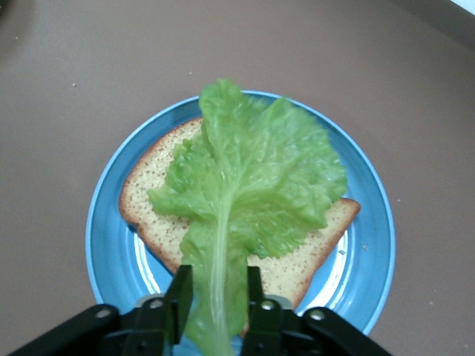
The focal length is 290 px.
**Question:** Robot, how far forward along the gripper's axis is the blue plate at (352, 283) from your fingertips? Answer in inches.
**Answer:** 0.9 inches

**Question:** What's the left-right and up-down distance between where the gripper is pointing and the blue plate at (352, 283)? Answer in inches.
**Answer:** right by 3.4 inches, then down by 0.5 inches

